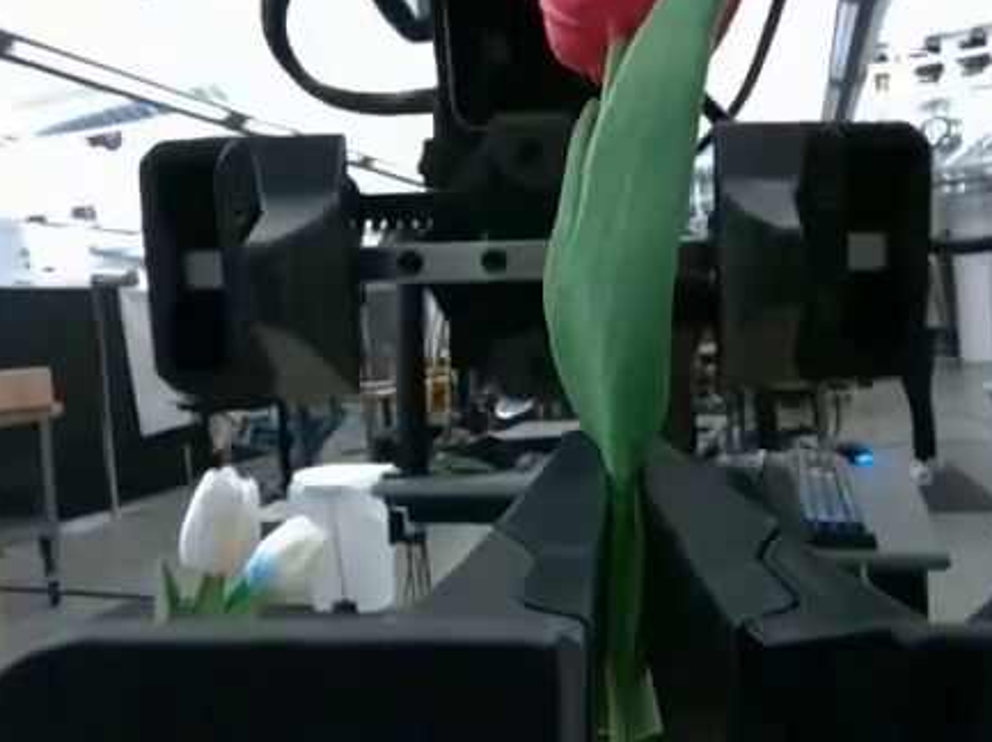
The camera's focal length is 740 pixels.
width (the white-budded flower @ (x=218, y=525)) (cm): 3
